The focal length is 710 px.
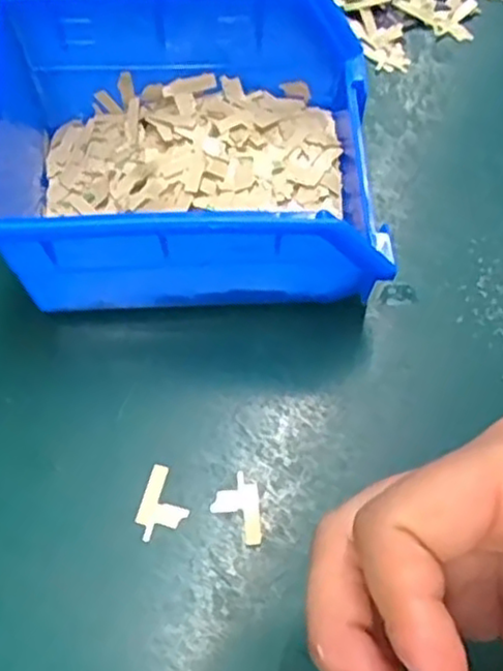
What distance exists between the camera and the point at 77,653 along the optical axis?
227mm

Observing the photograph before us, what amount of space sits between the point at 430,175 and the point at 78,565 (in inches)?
8.47

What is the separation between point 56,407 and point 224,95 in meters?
0.141

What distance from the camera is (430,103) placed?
1.091ft

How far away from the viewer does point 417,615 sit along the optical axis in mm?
144

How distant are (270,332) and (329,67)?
10.9 centimetres

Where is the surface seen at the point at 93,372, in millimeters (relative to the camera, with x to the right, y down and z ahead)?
(-59, 14, 268)

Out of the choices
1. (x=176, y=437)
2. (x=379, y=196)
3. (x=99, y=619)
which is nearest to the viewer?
(x=99, y=619)

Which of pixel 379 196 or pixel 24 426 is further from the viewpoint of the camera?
pixel 379 196

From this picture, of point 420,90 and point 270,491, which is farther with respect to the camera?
point 420,90

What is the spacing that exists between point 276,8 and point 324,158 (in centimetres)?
5.7

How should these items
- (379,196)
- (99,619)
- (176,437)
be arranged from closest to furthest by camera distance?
(99,619)
(176,437)
(379,196)

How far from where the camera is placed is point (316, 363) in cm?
27.6

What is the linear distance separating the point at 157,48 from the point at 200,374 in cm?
12.6

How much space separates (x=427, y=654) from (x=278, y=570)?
0.342ft

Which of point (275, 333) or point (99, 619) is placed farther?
point (275, 333)

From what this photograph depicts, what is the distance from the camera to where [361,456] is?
259 mm

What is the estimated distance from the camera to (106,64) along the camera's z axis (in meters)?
0.286

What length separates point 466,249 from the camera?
0.987 feet

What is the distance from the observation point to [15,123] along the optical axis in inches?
11.44

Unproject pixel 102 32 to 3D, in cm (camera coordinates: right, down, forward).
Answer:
(-5.5, -11.3, 27.5)

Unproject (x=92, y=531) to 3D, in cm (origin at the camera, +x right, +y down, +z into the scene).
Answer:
(-5.5, 6.8, 24.4)

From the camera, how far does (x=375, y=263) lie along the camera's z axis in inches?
9.51
